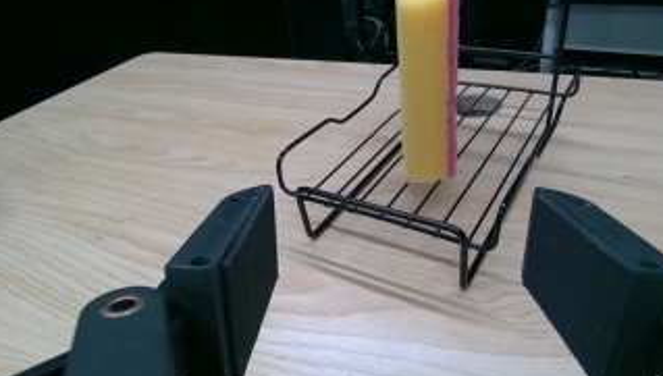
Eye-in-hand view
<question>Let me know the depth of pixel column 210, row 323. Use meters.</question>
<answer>Somewhere near 0.071 meters.</answer>
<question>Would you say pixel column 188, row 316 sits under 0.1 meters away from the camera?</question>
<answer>yes</answer>
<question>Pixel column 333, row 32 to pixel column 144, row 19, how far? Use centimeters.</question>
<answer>Approximately 63.3 centimeters.</answer>
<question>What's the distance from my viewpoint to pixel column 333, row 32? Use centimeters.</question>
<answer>Estimated at 164.7 centimeters.</answer>
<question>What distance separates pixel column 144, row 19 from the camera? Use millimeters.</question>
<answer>It's 1310 millimeters away.</answer>
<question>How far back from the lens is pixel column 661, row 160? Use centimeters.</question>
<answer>Roughly 30.8 centimeters from the viewpoint.</answer>
